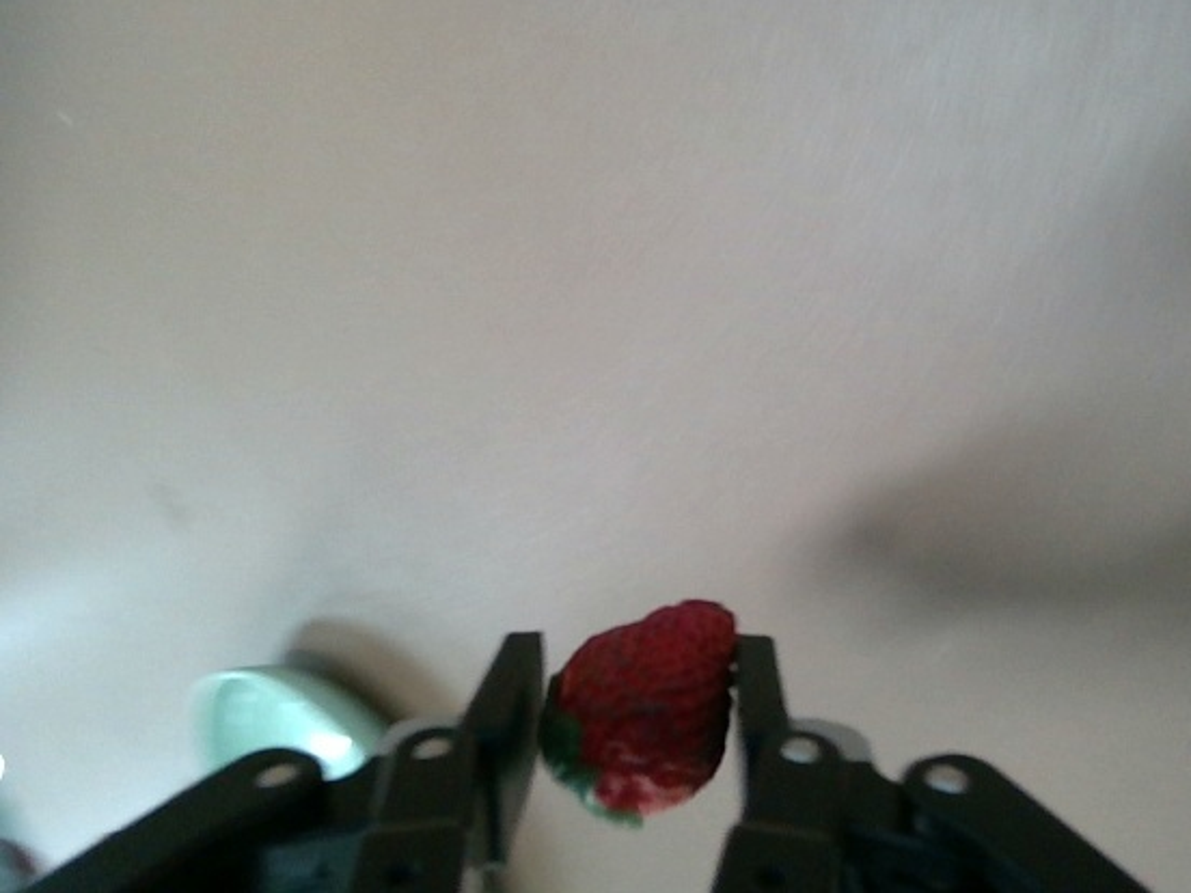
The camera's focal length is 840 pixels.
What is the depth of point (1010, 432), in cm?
17.2
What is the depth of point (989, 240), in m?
0.164
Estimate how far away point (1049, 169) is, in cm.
15.4
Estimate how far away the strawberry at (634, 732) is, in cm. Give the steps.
True size: about 3.3 cm
Edges: (628, 822), (643, 620)
Apparent size = sqrt((643 - 628)^2 + (822 - 620)^2) = 203 px
Depth = focal length * true size / apparent size = 840 * 3.3 / 203 = 13.7 cm
